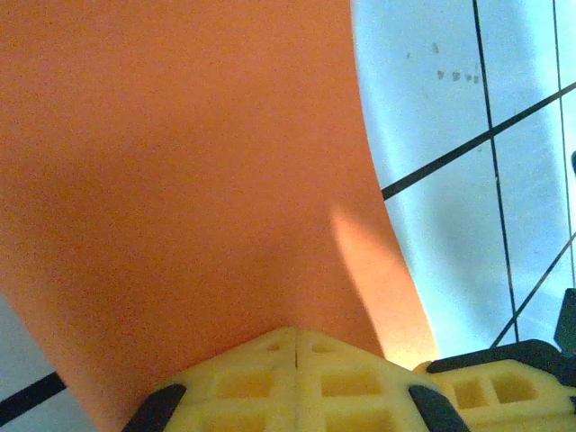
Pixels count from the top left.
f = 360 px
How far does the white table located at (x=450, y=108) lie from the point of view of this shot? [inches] 6 inches.
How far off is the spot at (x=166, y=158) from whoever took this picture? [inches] 3 inches.
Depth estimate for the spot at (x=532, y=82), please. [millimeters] 191 millimeters.
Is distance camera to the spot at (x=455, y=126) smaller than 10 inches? Yes.
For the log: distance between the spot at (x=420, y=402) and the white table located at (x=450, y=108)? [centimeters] 12 centimeters.
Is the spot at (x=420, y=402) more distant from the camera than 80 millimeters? No.
